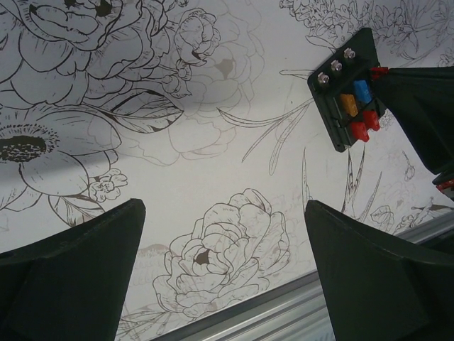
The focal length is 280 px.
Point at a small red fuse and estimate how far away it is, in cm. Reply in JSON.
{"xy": [358, 127], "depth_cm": 22.8}
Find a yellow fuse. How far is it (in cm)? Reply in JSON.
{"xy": [349, 103], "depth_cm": 21.0}
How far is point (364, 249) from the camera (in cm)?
8.7
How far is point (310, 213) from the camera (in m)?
0.143
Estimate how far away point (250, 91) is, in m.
0.201
